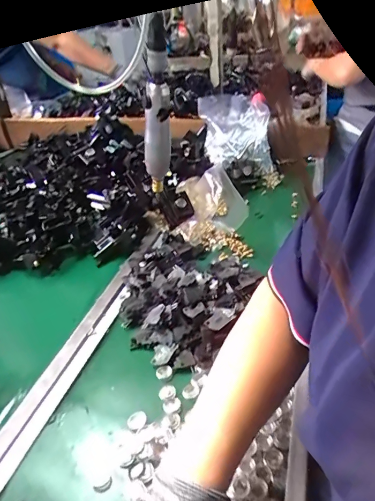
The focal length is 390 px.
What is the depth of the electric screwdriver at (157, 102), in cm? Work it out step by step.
Edge pixels: (157, 11), (157, 193)
True size parallel to the image plane ≈ 27.7 cm
Size in the image = 193 - 11 = 182 px
Depth = focal length * true size / size in the image = 390 * 27.7 / 182 = 59.4 cm
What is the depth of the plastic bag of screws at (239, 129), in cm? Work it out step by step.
Edge pixels: (226, 94), (226, 170)
True size parallel to the image plane ≈ 18.4 cm
Size in the image = 170 - 94 = 76 px
Depth = focal length * true size / size in the image = 390 * 18.4 / 76 = 94.4 cm
